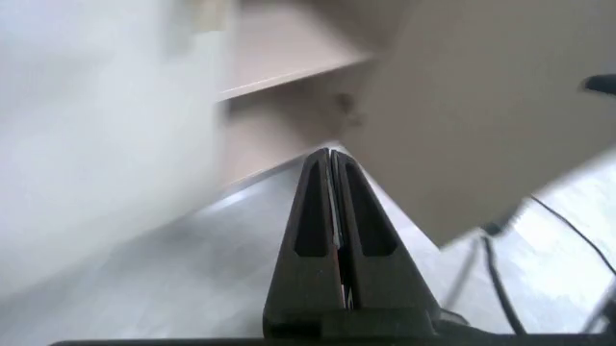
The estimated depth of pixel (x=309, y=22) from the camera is 636 mm.
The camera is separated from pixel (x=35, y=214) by 373 mm.
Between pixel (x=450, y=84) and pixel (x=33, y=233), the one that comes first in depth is pixel (x=33, y=233).
